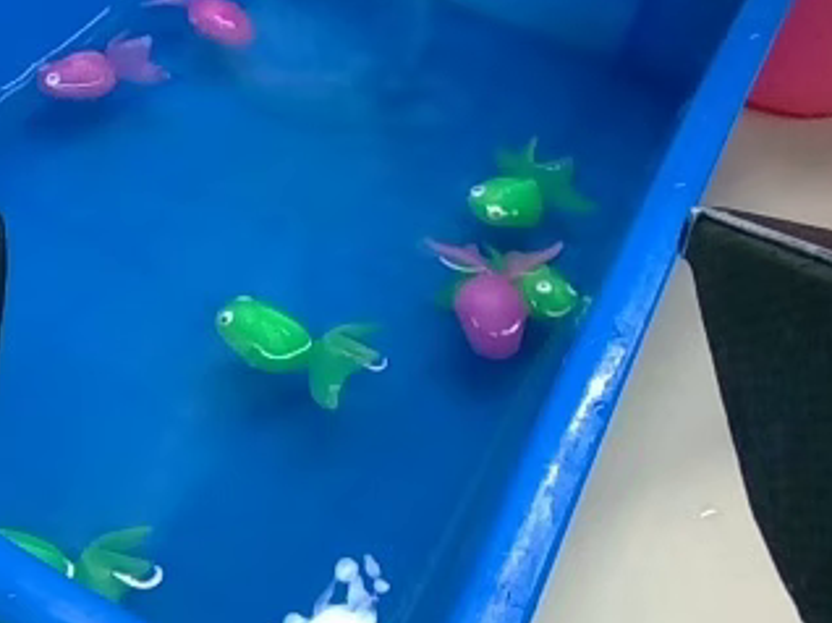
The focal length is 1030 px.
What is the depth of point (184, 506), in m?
0.22
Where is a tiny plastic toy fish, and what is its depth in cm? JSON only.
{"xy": [105, 566], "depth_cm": 21.0}
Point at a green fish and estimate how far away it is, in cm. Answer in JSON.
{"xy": [276, 344], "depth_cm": 23.8}
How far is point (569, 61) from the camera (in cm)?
33.7
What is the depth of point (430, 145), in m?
0.31
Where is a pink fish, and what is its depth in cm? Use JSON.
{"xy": [85, 74], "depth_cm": 29.8}
